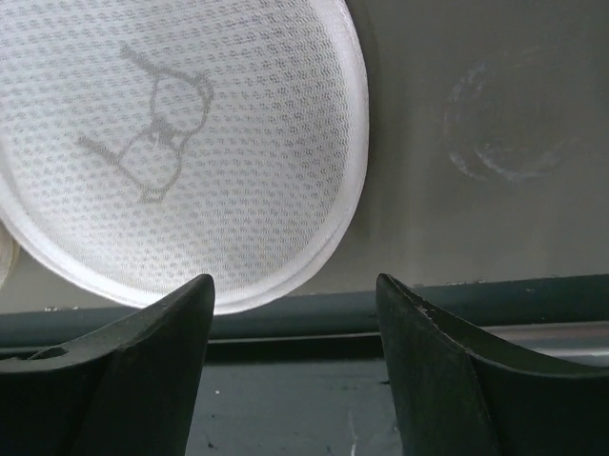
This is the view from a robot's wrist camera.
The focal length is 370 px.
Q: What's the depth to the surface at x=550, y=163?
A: Around 5.4 inches
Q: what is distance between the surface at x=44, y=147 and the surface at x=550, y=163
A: Around 7.7 inches
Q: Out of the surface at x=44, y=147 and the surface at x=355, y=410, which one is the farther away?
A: The surface at x=355, y=410
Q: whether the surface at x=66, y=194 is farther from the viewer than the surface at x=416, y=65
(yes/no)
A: Yes
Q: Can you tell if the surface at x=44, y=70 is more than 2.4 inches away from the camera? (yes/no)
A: Yes
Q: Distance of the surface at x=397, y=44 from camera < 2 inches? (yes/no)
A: No
